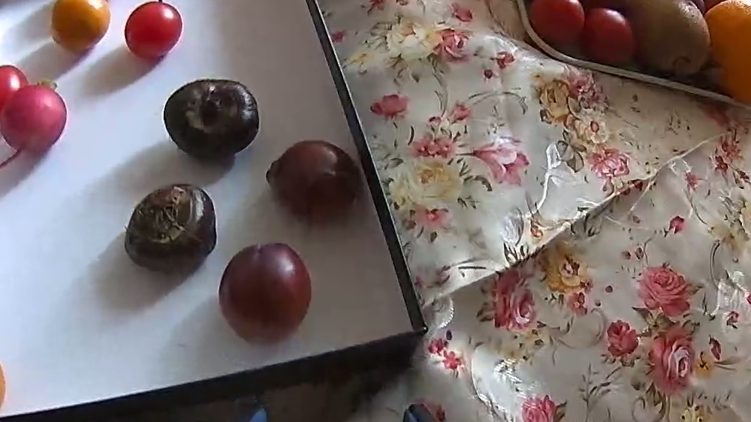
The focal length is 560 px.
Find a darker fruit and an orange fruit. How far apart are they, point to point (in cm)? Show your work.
Darker fruit: pixel (263, 284), depth ~ 21.2 cm
Orange fruit: pixel (747, 40), depth ~ 25.5 cm
Gap across the image ~ 31.9 cm
Depth gap = 25.5 - 21.2 = 4.3 cm
Distance = sqrt(gap across the image**2 + depth gap**2) = sqrt(31.9**2 + 4.3**2) = 32.2 cm
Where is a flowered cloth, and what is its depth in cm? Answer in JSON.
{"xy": [681, 280], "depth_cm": 23.5}
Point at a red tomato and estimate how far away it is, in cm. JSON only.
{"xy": [155, 26], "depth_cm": 27.8}
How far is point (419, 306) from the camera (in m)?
0.206
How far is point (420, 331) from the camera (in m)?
0.198
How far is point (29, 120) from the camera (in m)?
0.242
